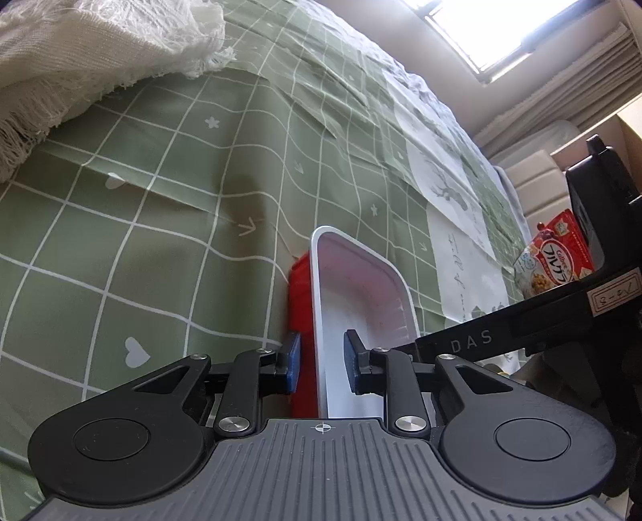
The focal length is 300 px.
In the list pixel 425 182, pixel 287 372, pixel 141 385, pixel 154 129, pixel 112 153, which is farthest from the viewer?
pixel 425 182

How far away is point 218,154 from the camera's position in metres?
0.215

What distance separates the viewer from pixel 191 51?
17.8cm

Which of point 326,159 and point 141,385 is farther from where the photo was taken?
point 326,159

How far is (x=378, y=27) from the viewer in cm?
149.5

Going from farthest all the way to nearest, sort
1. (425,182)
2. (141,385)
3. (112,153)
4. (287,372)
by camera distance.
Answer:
(425,182) → (112,153) → (287,372) → (141,385)

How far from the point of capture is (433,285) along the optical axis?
0.351 meters

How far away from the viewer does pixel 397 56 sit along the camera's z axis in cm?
163.3

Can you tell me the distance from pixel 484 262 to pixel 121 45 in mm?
613

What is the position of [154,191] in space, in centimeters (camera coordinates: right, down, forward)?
(-10.9, -4.8, 17.1)

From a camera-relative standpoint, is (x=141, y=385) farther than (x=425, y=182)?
No

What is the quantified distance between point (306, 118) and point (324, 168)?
7.2 centimetres

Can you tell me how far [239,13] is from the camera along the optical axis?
369mm

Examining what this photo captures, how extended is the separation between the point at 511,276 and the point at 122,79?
0.800 meters

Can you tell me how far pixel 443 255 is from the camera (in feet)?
1.334

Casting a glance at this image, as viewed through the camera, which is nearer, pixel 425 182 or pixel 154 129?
pixel 154 129

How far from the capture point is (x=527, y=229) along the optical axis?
3.576 ft

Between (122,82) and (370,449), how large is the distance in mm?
240

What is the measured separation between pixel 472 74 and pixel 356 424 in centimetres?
232.0

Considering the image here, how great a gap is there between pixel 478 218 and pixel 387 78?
17.76 inches

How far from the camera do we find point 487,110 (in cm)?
176.7

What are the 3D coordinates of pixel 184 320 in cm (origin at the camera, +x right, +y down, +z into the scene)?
(-7.6, 3.1, 15.2)

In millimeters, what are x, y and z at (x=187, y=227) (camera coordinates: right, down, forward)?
(-85, -23, 177)
